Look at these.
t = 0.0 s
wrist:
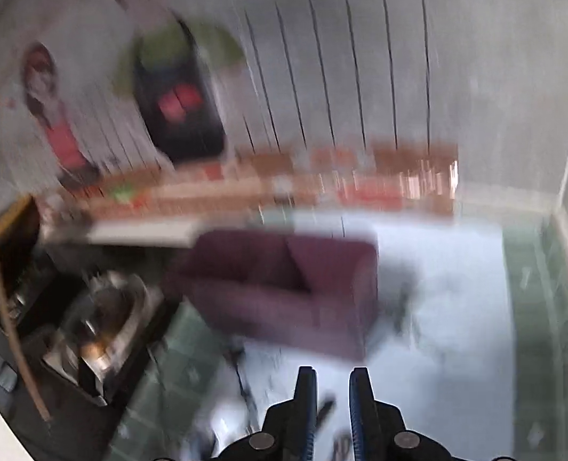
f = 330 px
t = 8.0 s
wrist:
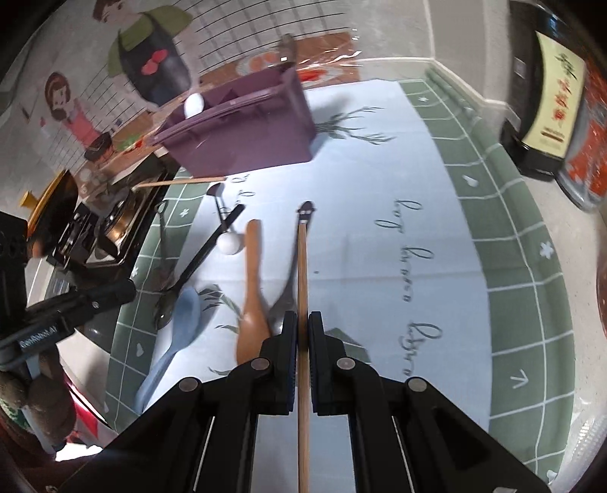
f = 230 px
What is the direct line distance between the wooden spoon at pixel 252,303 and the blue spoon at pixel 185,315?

~3.0in.

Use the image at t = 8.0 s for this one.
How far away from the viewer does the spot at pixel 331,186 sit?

~9.0in.

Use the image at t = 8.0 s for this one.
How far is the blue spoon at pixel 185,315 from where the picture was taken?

~7.8in.

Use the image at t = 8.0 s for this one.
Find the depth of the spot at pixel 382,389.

~2.5in.

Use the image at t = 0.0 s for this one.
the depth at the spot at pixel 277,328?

~11.3in.

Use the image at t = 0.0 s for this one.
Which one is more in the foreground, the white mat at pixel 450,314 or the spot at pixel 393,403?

The spot at pixel 393,403.

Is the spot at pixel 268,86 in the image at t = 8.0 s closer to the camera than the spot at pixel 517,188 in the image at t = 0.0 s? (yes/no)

Yes.

